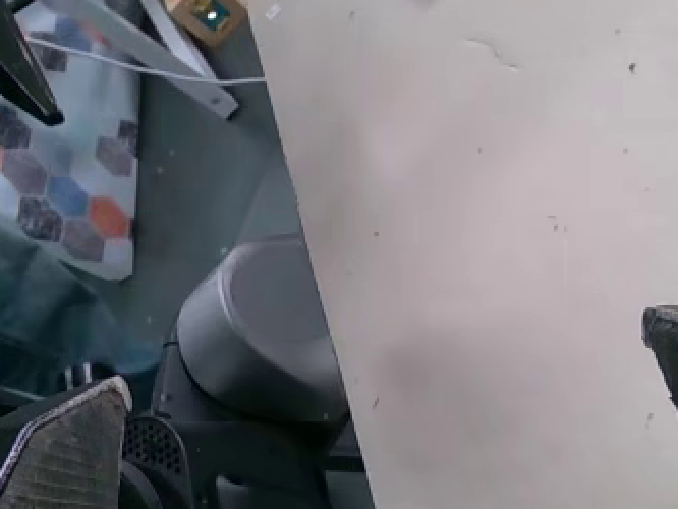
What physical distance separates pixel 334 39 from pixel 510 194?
0.274 feet

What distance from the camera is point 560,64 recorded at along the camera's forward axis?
166mm

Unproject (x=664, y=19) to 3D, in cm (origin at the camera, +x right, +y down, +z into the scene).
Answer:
(6.1, -4.4, 15.6)

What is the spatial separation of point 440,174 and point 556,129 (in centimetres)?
2.6

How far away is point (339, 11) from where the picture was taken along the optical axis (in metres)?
0.224

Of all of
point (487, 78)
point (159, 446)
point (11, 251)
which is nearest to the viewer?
point (487, 78)

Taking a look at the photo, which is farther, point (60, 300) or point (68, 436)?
point (60, 300)

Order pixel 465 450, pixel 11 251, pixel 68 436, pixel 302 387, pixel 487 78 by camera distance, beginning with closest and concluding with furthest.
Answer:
pixel 68 436 < pixel 465 450 < pixel 487 78 < pixel 302 387 < pixel 11 251

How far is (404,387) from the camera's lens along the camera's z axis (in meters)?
0.154

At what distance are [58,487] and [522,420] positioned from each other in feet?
0.269

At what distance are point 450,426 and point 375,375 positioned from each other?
2.3cm

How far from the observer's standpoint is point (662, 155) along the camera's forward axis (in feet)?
0.465

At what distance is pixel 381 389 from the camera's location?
158 millimetres

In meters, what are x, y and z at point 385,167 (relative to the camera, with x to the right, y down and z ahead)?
(0.011, -0.019, 0.185)

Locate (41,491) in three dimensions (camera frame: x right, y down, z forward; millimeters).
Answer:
(-29, 23, 75)

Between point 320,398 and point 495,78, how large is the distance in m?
0.226

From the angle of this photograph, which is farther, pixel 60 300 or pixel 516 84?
pixel 60 300

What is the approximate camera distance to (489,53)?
0.181 metres

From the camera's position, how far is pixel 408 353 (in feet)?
0.516

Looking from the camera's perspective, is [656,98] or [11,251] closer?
[656,98]

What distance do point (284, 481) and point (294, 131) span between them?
15.9 cm

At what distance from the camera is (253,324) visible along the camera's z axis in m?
0.369

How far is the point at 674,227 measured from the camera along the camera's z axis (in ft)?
0.438
